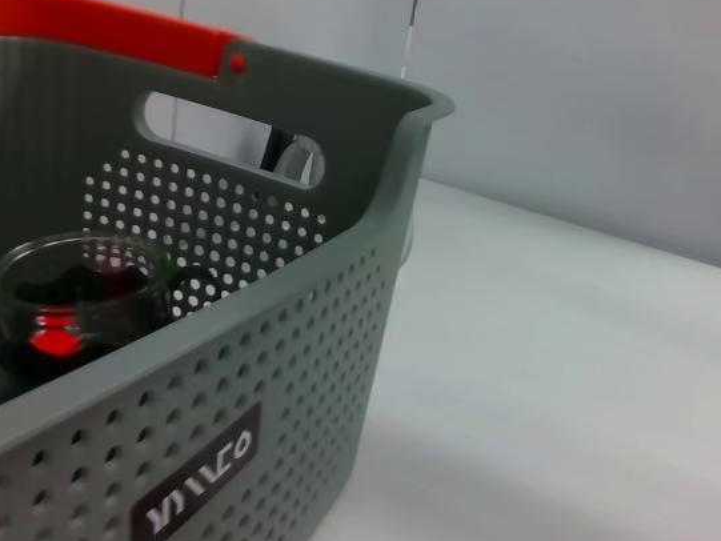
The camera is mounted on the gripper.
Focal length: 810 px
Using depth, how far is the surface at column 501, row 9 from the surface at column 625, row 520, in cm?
Roughly 58.7 centimetres in a straight line.

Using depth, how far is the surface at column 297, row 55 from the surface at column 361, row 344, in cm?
Roughly 14.6 centimetres in a straight line.

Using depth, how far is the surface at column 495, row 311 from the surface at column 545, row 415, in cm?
Roughly 14.0 centimetres in a straight line.

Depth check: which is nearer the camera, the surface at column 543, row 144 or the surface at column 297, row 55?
The surface at column 297, row 55.

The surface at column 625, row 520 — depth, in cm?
Estimated at 40.8 centimetres.

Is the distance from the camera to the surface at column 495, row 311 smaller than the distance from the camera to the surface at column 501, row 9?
Yes.

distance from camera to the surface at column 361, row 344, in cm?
Depth: 33.4 centimetres.

